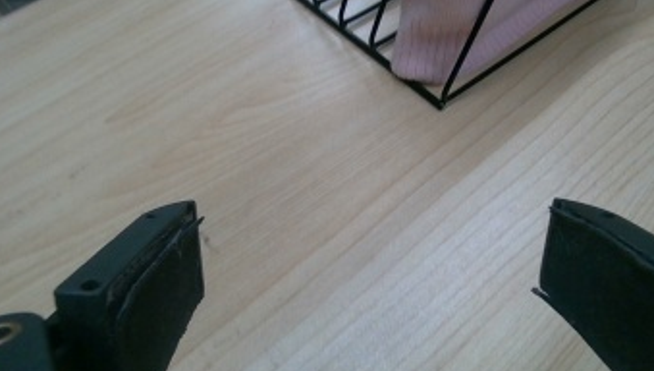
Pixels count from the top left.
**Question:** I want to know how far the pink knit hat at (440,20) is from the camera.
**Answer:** 20.6 centimetres

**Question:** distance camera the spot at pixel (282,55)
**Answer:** 27.3 centimetres

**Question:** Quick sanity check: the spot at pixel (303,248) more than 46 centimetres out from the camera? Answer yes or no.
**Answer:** no

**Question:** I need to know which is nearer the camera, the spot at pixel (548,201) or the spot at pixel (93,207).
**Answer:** the spot at pixel (548,201)

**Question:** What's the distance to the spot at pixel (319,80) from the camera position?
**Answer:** 25.6 centimetres

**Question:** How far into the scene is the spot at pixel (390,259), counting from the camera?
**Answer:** 18.7 centimetres

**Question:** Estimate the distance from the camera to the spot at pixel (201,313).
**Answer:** 18.4 centimetres

